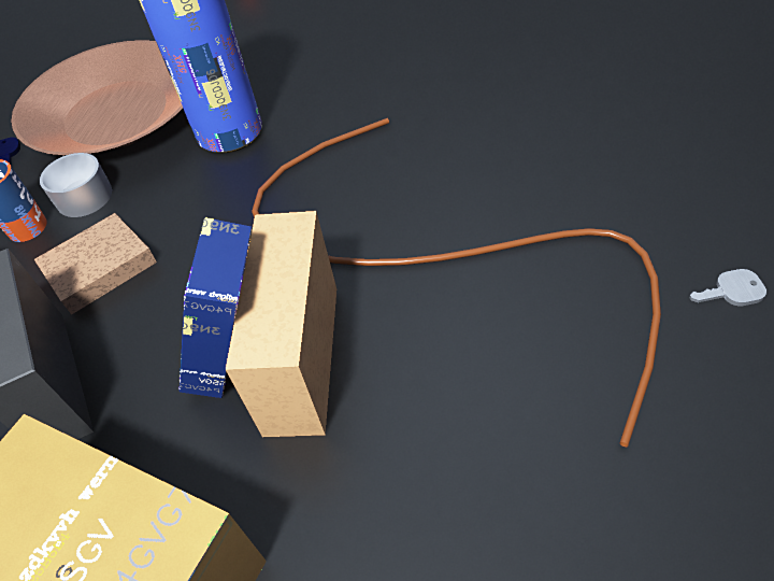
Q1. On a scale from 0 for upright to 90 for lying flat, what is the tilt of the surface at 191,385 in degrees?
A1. 0 deg.

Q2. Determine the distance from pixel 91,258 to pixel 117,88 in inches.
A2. 8 inches.

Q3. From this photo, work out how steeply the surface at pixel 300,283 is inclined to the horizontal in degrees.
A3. 0 deg.

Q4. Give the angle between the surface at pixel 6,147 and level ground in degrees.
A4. 1 deg.

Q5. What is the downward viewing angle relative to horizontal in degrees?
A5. 51 deg.

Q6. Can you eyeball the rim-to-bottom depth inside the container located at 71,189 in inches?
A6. 1 inch.

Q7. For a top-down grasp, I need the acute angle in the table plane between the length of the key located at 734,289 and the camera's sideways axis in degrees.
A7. 10 deg.

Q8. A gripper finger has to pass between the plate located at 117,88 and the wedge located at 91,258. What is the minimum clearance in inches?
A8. 2 inches.

